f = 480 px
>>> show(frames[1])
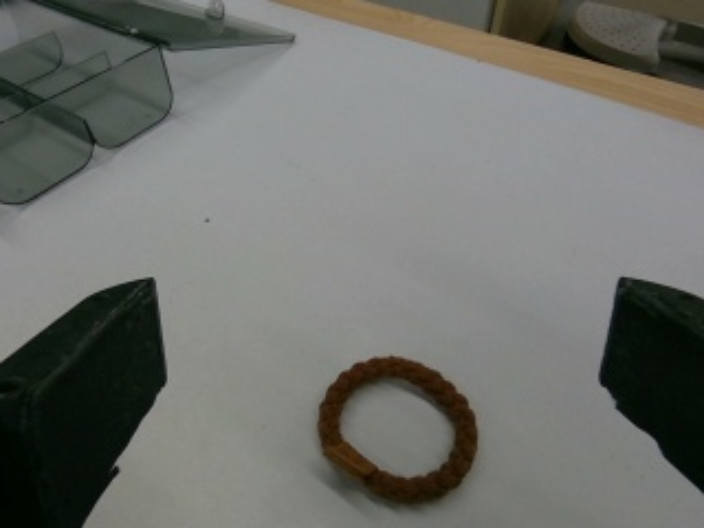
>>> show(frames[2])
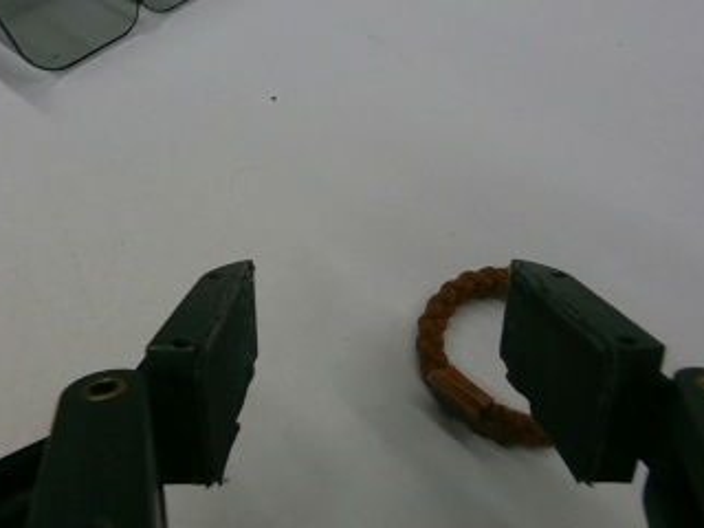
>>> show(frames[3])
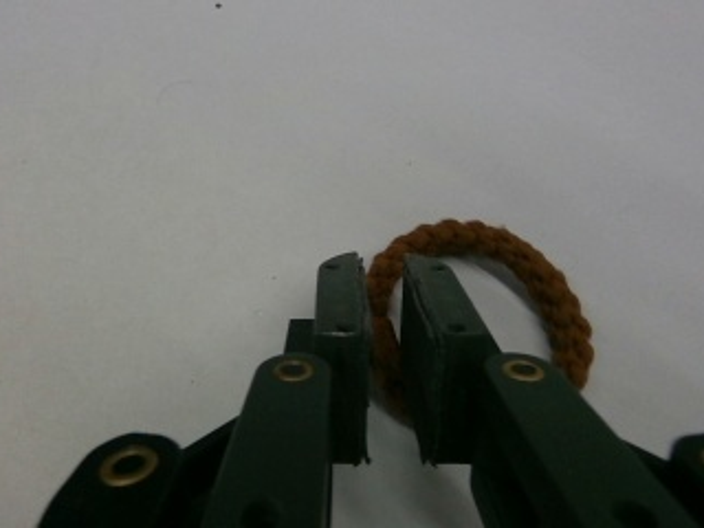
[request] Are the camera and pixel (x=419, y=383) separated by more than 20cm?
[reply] No.
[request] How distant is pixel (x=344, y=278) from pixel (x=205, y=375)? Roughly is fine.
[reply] Around 4cm, point to point.
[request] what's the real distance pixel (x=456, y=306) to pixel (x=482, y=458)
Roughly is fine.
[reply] ~2cm
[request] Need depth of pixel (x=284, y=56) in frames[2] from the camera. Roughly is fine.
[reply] Looks like 22cm.
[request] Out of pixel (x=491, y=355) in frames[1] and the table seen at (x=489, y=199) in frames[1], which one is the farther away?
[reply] It's the table seen at (x=489, y=199) in frames[1].
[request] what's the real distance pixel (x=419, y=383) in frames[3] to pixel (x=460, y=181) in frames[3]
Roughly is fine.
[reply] It's about 7cm.
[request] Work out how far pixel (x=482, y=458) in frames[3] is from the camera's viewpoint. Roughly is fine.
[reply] Maybe 7cm.
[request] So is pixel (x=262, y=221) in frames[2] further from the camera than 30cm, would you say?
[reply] No.
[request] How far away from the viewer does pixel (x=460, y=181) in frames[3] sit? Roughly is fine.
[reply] Depth: 13cm.
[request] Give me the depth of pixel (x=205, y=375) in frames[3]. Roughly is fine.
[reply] Roughly 11cm.
